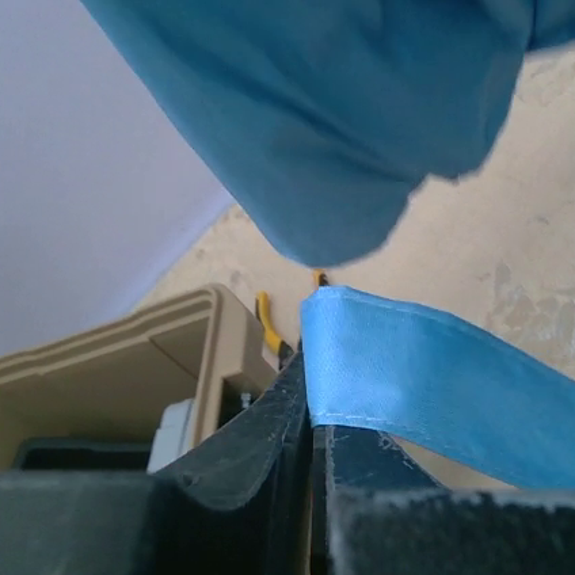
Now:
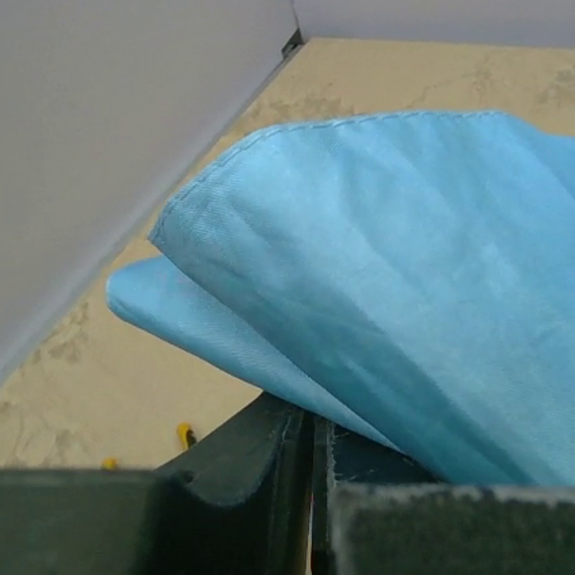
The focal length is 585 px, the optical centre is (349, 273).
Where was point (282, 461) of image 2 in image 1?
on the gripper
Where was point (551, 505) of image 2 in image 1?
on the gripper
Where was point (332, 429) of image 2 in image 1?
on the gripper
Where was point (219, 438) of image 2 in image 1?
on the gripper
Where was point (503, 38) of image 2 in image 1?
out of view
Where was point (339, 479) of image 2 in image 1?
on the gripper
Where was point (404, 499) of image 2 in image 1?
on the gripper
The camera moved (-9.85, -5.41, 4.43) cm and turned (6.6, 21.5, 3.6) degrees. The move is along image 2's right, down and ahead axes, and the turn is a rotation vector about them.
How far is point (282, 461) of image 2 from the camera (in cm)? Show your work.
In image 1: it moves with the camera, so can't triangulate
Estimated depth ≈ 8.5 cm
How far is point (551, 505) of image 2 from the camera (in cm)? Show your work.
In image 1: it moves with the camera, so can't triangulate
Estimated depth ≈ 3.3 cm
